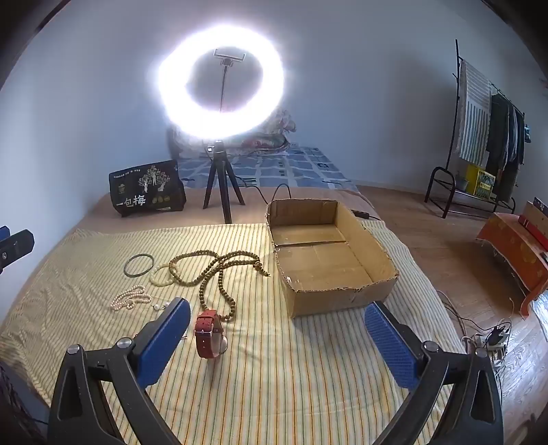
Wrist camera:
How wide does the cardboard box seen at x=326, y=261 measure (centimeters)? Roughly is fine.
~18cm
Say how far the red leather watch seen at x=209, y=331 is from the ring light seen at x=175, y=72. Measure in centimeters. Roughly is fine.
~49cm
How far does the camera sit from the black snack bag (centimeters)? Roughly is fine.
~51cm
